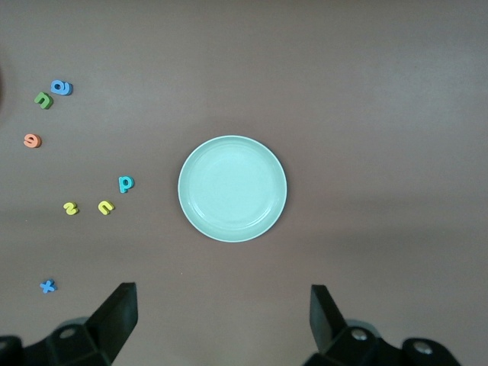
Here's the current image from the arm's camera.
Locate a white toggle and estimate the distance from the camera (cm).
This image doesn't seem to have a white toggle in it.
